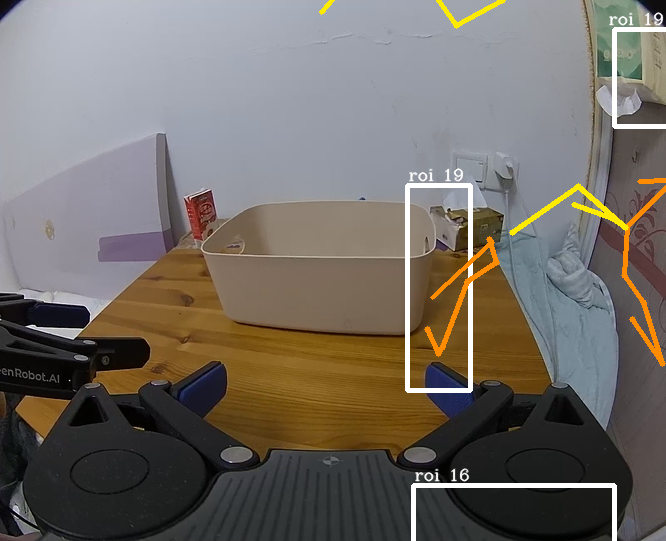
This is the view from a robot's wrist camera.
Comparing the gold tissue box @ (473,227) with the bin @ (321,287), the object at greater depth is the gold tissue box.
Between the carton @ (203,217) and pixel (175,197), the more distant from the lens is pixel (175,197).
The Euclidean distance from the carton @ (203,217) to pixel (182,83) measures 42.9 centimetres.
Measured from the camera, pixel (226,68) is 60.8 centimetres away.
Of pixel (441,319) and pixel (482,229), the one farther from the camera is pixel (482,229).
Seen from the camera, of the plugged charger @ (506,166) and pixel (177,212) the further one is pixel (177,212).
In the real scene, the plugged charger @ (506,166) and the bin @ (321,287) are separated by 52.9 centimetres, point to point.
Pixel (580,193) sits 59.2 centimetres from the camera.
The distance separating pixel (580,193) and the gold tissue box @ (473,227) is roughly 41.0 centimetres.
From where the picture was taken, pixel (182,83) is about 63.7 centimetres away.
